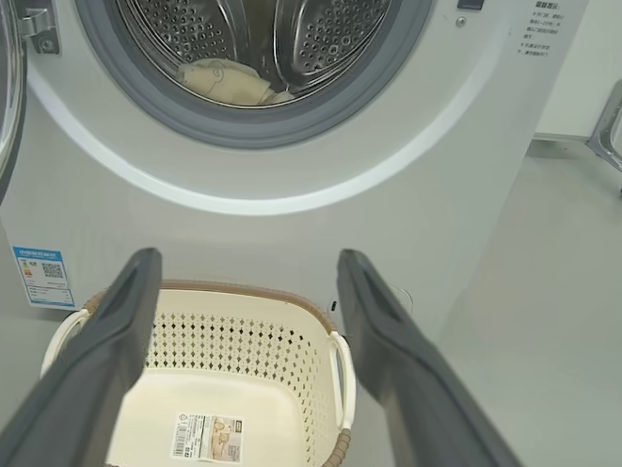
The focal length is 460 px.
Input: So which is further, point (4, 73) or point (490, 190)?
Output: point (490, 190)
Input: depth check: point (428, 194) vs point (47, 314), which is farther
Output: point (47, 314)
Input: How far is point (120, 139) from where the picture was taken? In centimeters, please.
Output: 47.6cm
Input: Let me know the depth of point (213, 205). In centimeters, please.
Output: 52.2cm
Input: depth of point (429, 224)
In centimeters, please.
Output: 54.3cm
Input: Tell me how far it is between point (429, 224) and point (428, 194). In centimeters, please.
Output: 4.2cm
